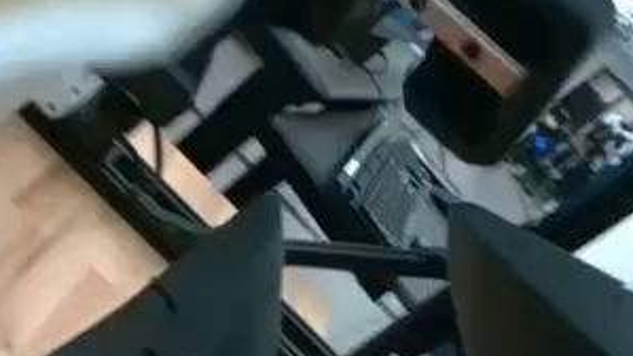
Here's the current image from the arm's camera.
1. distance from camera to the surface at (602, 225) in inches? Roughly is fine. Digits only.
26
2. which one is more distant the surface at (441, 198) or the surface at (15, 39)
surface at (441, 198)
3. Is the surface at (274, 236) nearer to the camera than the surface at (130, 170), or the other way round?
surface at (274, 236)
4. Distance from camera: which is greater, the surface at (187, 223) or the surface at (430, 225)?
surface at (430, 225)
5. In the actual world, the surface at (441, 198) is how far from the surface at (602, 225) in inches? Roughly is fine. Digits only.
29
